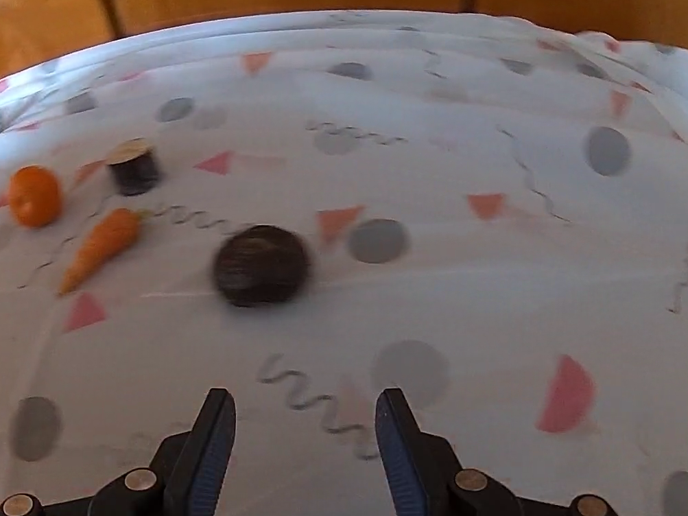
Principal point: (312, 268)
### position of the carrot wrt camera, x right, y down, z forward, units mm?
-107, -21, 207

